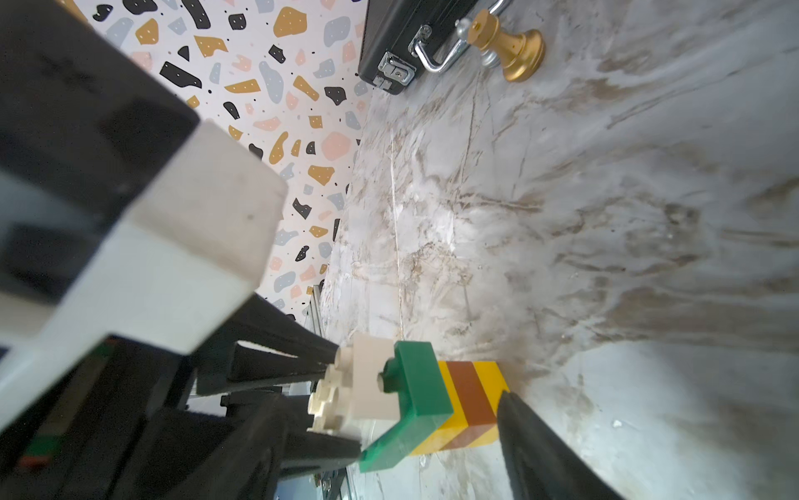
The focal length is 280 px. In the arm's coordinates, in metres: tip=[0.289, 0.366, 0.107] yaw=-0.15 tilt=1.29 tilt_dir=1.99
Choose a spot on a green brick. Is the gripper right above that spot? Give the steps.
Green brick: pixel (415, 401)
Going straight down, the gripper lands at: (564, 409)
Offset right in the image ≈ -0.013 m
Offset up in the image ≈ 0.002 m
Image right, in the arm's axes = (cos(yaw), sin(yaw)) = (cos(-0.15), sin(-0.15)) = (0.989, -0.149)
Image up, in the arm's axes = (-sin(yaw), cos(yaw)) = (0.149, 0.989)
Move = offset right * image right + offset up * image up = -0.013 * (0.989, -0.149) + 0.002 * (0.149, 0.989) = (-0.013, 0.004) m
New position = tip + move = (0.289, 0.366) + (-0.013, 0.004) = (0.276, 0.370) m
Length of the move = sqrt((-0.013)^2 + 0.004^2) = 0.014 m
Lined up (within 0.02 m)? 0.014 < 0.02, so yes
